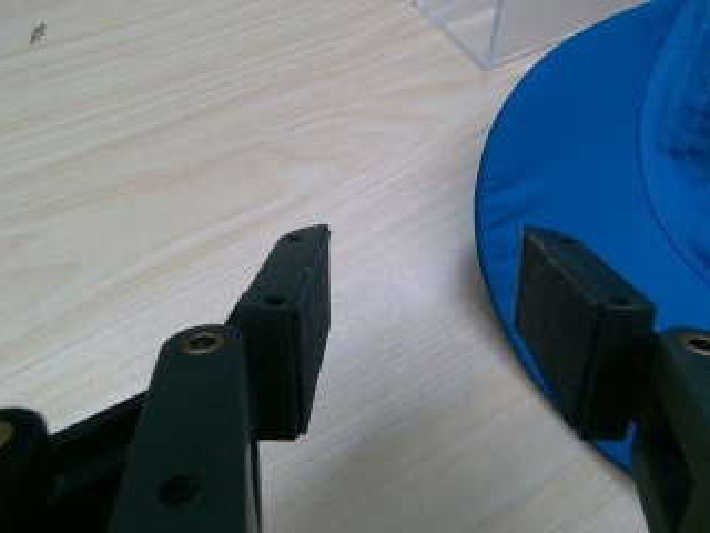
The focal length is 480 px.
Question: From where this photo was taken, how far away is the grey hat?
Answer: Can't see any grey hat.

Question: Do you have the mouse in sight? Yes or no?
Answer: No.

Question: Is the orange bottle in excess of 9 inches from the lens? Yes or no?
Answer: Not visible.

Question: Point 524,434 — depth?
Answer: About 5.2 inches.

